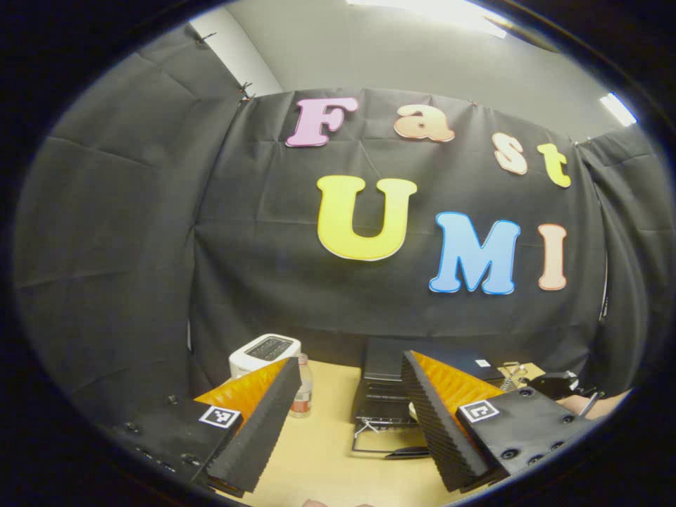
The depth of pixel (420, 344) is 601 millimeters.
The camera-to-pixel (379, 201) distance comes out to 797 millimeters.
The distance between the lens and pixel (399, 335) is 754 millimeters.
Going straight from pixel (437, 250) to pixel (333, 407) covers 681 millimeters.
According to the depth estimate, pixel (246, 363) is 453 millimeters from the camera.
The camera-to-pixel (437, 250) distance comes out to 744 millimeters.
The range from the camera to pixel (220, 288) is 826 millimeters.
